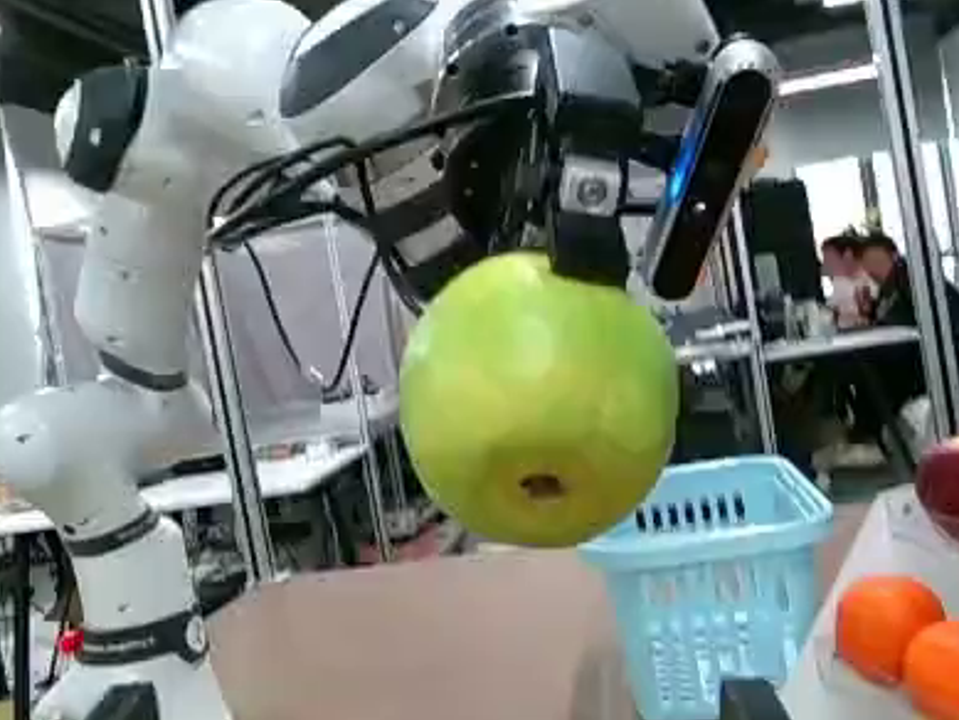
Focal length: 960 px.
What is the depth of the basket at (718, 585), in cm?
83.9
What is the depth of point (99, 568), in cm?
87.3
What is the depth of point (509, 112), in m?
0.381
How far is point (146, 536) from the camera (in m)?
0.893
